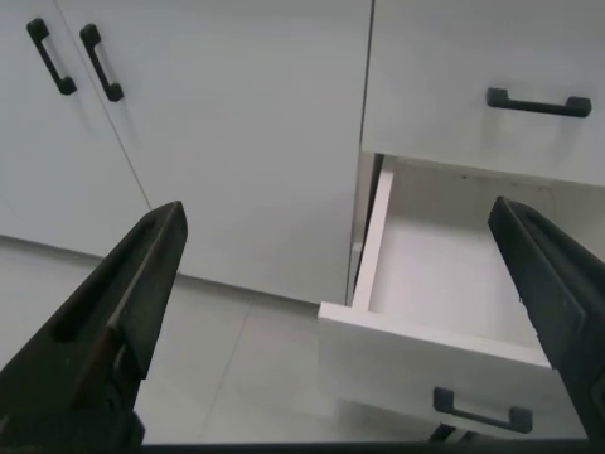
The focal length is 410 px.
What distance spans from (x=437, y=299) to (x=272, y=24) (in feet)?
1.457

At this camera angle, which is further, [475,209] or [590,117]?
[475,209]

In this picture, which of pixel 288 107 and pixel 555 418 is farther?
pixel 288 107

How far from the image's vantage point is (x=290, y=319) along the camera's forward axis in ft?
3.347

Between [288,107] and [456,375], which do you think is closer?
[456,375]

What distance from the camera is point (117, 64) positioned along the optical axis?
56.7cm

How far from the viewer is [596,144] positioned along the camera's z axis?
48.3 centimetres

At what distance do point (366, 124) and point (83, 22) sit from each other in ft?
1.262

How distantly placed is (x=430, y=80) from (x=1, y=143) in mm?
762

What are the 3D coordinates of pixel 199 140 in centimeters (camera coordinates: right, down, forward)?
(-16.0, -13.3, 63.8)

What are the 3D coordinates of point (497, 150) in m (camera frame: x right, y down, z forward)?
(0.247, -0.097, 0.521)

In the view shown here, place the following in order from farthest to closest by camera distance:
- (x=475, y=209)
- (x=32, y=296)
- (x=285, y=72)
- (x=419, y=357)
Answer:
(x=32, y=296), (x=475, y=209), (x=285, y=72), (x=419, y=357)

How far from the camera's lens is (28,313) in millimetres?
1049

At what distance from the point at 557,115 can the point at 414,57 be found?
180 mm

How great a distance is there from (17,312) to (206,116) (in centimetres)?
83.5

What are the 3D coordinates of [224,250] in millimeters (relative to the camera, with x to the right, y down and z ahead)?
(-162, 48, 854)

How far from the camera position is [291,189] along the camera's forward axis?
0.673 m

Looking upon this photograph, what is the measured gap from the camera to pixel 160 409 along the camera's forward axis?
891 millimetres

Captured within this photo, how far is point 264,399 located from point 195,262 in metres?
0.335

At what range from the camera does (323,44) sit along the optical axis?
47.6 cm

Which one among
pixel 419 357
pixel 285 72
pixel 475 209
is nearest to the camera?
pixel 419 357

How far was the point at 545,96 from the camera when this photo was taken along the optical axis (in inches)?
17.98

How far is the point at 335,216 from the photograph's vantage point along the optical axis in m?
0.696
